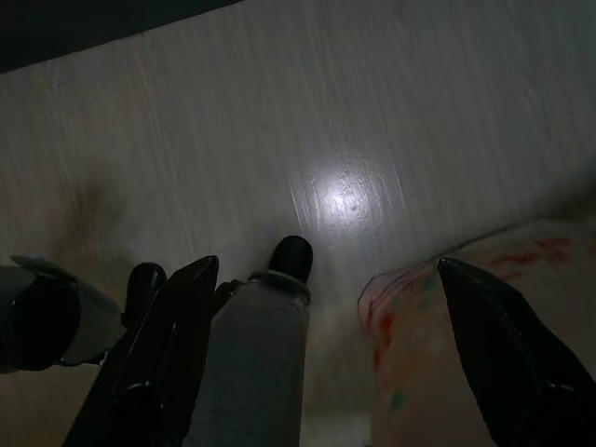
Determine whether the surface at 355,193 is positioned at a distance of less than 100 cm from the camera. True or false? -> true
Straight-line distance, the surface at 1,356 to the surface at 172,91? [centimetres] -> 50.1
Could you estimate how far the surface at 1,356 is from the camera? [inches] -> 11.6
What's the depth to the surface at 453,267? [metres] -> 0.107
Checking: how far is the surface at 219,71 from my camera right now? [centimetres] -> 66.6
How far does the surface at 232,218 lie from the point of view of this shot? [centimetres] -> 65.6
